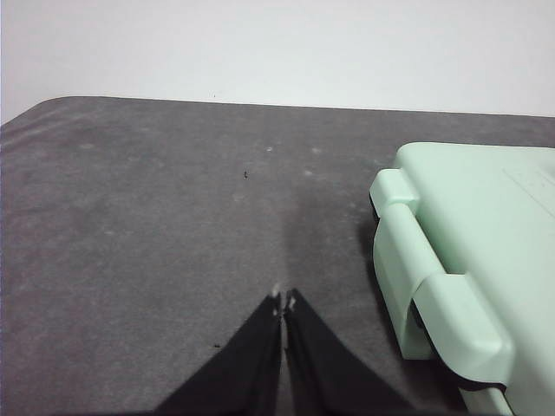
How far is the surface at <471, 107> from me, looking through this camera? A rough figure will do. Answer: ~72 centimeters
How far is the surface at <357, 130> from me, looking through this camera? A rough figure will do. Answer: ~61 centimeters
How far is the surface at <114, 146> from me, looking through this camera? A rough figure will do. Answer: ~51 centimeters
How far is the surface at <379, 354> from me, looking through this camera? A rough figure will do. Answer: ~25 centimeters
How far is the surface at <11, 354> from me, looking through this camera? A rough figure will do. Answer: ~24 centimeters
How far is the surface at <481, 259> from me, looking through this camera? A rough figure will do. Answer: ~21 centimeters
